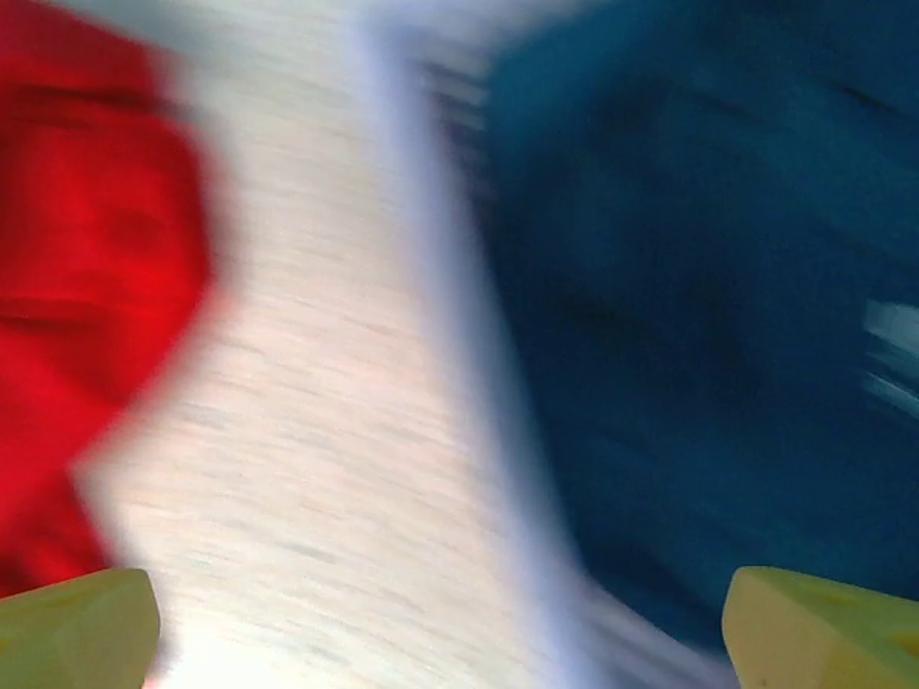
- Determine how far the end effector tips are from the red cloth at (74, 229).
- Roughly 24.2 cm
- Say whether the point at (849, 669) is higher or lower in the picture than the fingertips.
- Lower
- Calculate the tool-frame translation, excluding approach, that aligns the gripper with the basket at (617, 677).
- 6.6 cm right and 12.2 cm down
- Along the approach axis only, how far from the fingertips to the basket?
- Roughly 7.8 cm
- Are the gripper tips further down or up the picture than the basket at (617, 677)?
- Up
